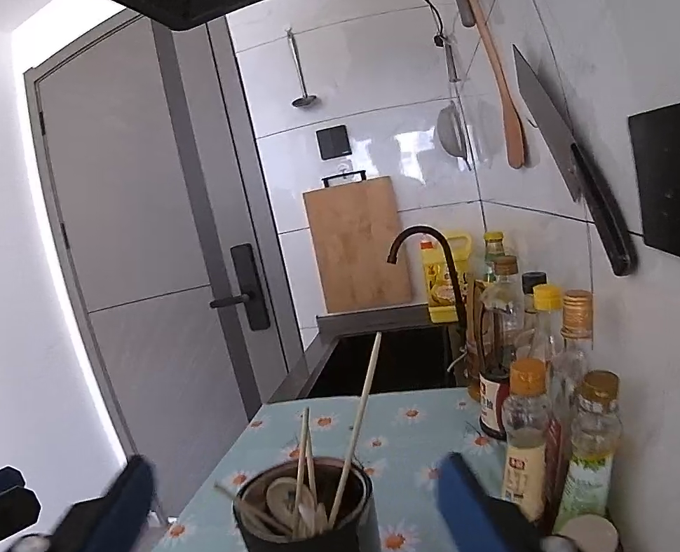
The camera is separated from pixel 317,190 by 1.22 m.
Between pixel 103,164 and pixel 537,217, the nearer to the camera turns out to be pixel 537,217.
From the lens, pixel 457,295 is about 1.07 m away.
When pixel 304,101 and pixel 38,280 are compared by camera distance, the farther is pixel 38,280.
